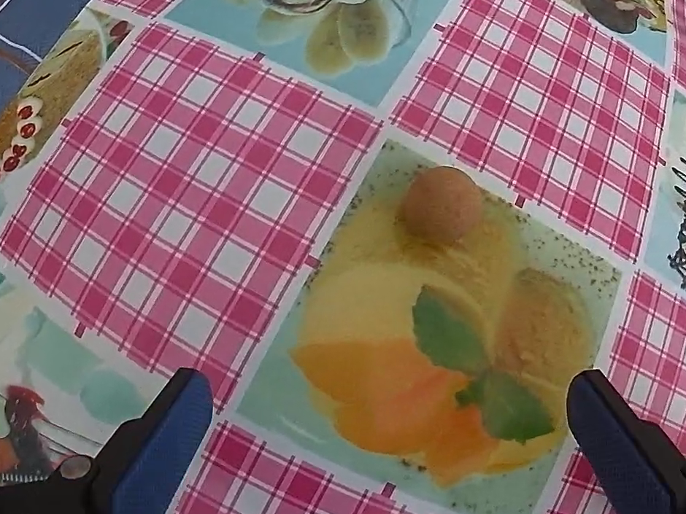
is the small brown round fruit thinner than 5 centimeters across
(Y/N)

Y

